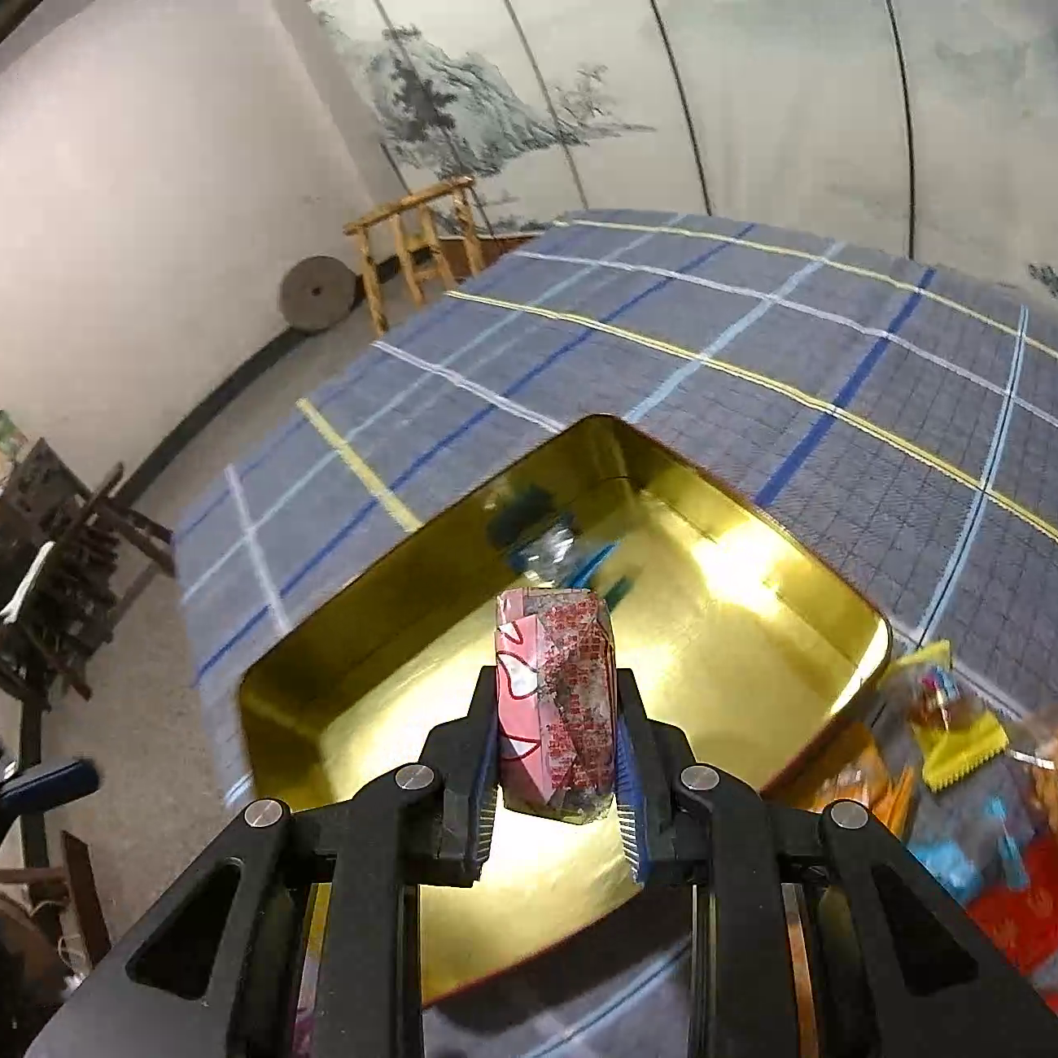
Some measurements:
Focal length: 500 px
**Question:** teleop here, will the pink snack packet near (x=556, y=692) fit between the pads at 2 in open?
**Answer:** Yes.

**Question:** Not the pixel distance, the real one: how far is the tin near (x=291, y=701) from the pink snack packet near (x=556, y=692)? Roughly is fine.
**Answer:** The straight-line distance between the tin near (x=291, y=701) and the pink snack packet near (x=556, y=692) is 8 in.

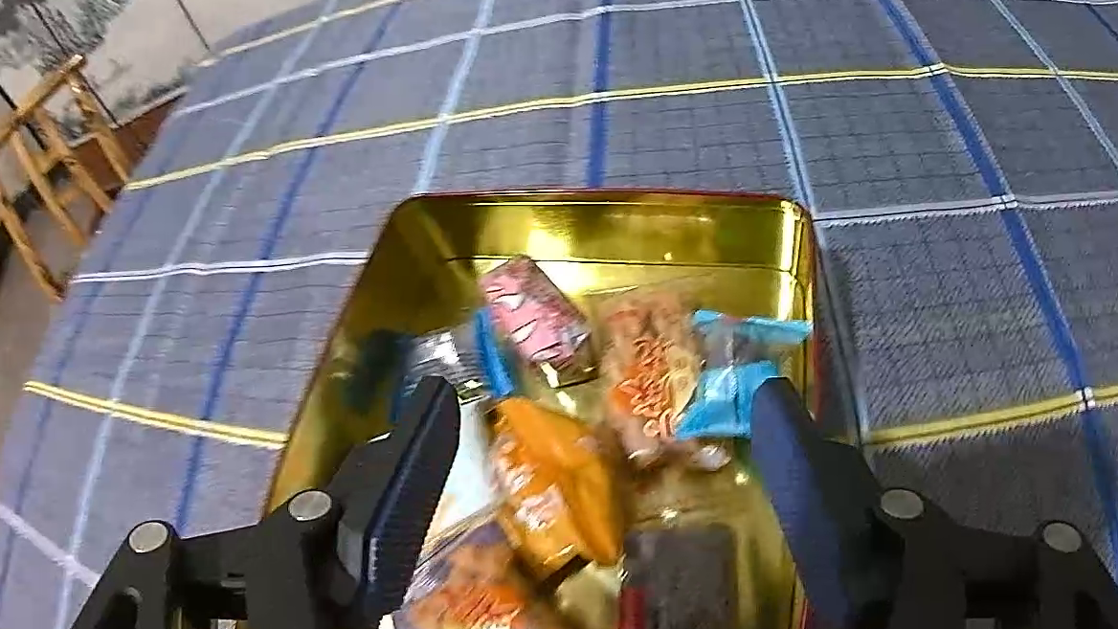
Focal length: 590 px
**Question:** teleop here, will the pink packet near (x=533, y=319) fit between the pads at 3 in open?
**Answer:** Yes.

**Question:** Not the pixel distance, the real one: how far is the checked tablecloth near (x=896, y=122) from the light blue packet near (x=727, y=375)? Roughly is fine.
**Answer:** The straight-line distance between the checked tablecloth near (x=896, y=122) and the light blue packet near (x=727, y=375) is 8 in.

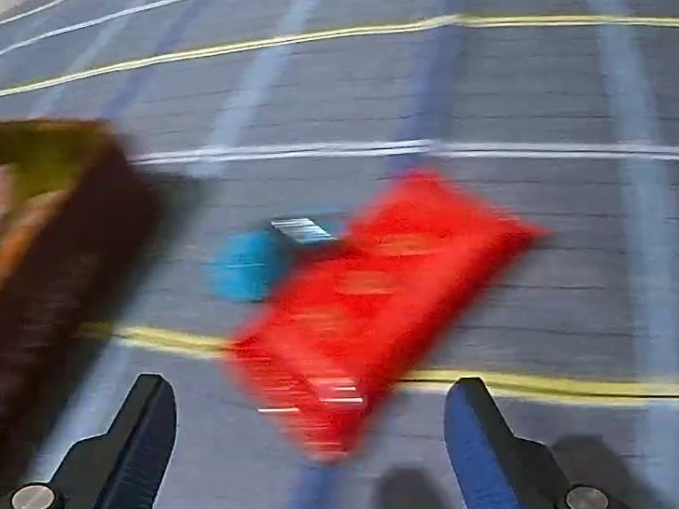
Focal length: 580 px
**Question:** Not the pixel distance, the real one: how far is the blue packet near (x=243, y=263) from the red packet near (x=379, y=300)? Roughly is fine.
**Answer:** The straight-line distance between the blue packet near (x=243, y=263) and the red packet near (x=379, y=300) is 2 in.

